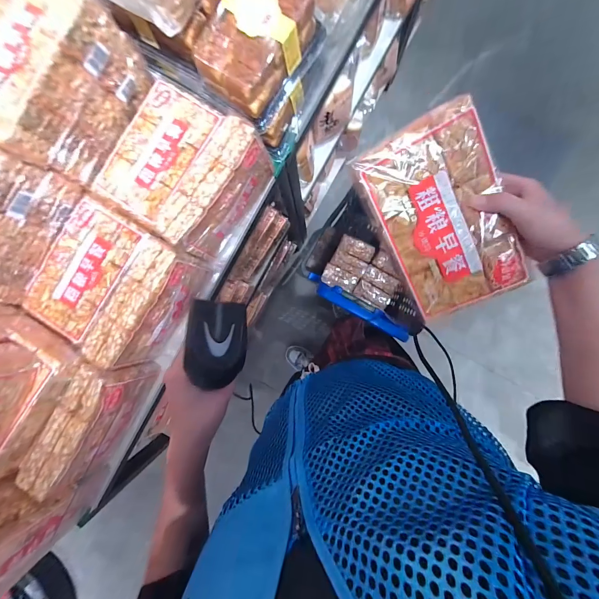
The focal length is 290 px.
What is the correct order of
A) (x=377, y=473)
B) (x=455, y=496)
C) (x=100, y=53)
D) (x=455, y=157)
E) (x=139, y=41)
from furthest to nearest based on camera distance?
(x=139, y=41) > (x=100, y=53) > (x=455, y=157) > (x=377, y=473) > (x=455, y=496)

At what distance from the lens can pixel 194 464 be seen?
341mm

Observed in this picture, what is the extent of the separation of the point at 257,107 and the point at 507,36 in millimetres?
1681

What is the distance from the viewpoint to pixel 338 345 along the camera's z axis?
0.648 m

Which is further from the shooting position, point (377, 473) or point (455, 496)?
point (377, 473)

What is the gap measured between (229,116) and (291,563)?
575 millimetres

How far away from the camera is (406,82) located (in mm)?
1605

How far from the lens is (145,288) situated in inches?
18.83

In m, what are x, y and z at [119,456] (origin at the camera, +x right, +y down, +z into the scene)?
(-0.377, 0.329, 0.606)

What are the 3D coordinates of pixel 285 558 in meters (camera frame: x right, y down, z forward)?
(-0.010, 0.179, 0.200)

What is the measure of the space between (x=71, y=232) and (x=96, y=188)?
0.088 meters

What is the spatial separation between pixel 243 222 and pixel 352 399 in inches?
16.40

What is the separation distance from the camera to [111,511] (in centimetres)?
149.9

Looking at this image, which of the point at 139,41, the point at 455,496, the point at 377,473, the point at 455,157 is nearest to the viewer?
the point at 455,496

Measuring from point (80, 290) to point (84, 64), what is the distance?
33.9 centimetres

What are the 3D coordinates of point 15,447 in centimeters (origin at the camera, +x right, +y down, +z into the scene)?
(-44.1, 23.0, 44.9)

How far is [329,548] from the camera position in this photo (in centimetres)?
19.4

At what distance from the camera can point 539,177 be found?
1517mm

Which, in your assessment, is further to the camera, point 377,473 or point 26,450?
point 26,450

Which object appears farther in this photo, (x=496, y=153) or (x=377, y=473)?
(x=496, y=153)

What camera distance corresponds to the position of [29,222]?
17.97 inches

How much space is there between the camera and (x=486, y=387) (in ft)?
4.305

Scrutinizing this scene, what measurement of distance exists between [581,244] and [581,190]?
1.698m
